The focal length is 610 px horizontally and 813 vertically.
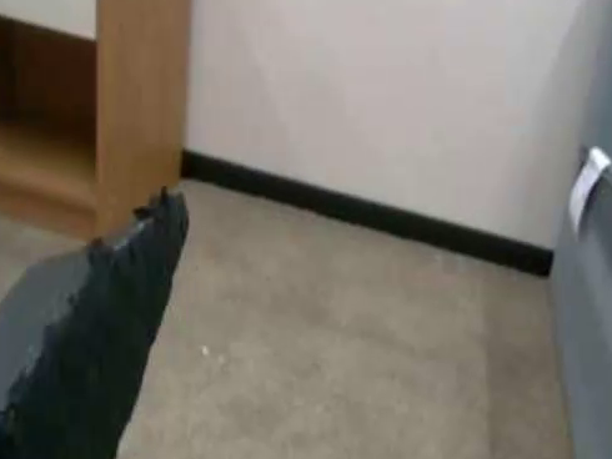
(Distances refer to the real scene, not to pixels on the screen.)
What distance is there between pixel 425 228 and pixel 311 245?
0.252 m

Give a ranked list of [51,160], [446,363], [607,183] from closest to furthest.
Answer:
1. [607,183]
2. [446,363]
3. [51,160]

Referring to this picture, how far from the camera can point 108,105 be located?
1.070 metres

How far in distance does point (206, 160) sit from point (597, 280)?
880mm

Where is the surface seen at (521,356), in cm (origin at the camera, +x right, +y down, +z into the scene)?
(37.1, 16.4, 101.5)

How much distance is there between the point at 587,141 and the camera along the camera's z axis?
106.4 cm

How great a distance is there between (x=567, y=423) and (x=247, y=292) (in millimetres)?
544

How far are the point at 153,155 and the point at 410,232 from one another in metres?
0.536

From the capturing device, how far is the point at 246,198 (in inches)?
52.87

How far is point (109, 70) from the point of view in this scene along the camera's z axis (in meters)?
1.054

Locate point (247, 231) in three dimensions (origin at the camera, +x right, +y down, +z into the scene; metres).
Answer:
(-0.110, 0.003, 1.236)

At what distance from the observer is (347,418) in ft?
2.799

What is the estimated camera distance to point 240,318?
3.315 feet

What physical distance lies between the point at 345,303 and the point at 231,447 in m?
0.346

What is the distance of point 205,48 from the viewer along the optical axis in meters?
1.331

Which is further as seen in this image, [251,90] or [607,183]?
[251,90]

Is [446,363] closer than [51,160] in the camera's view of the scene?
Yes

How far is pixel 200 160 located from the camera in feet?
4.540

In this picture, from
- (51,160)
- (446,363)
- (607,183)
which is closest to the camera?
(607,183)

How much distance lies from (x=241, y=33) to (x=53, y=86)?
427 millimetres

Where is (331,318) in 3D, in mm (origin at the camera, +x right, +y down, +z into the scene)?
(47, 113, 1039)

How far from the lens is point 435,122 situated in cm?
123.3

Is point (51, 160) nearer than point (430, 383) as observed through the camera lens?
No
